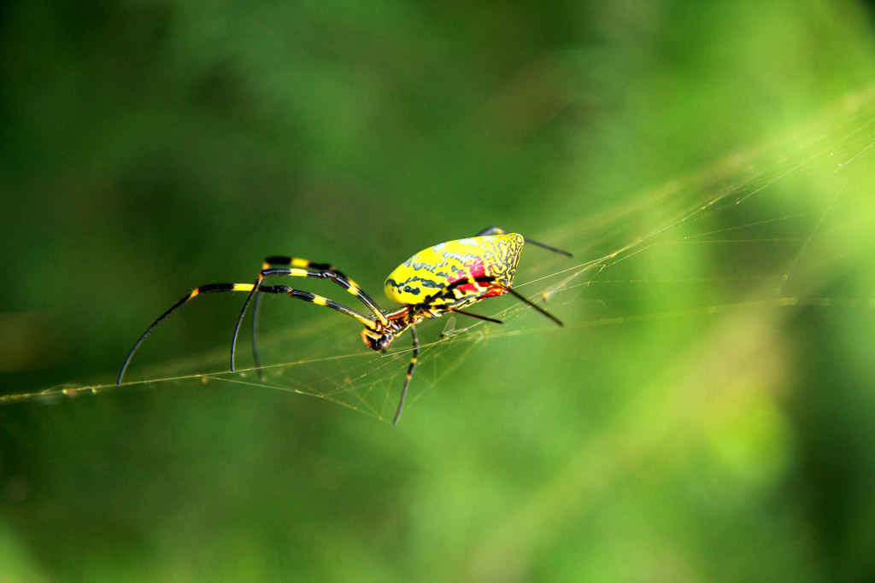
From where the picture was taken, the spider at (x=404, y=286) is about 0.100 meters away.
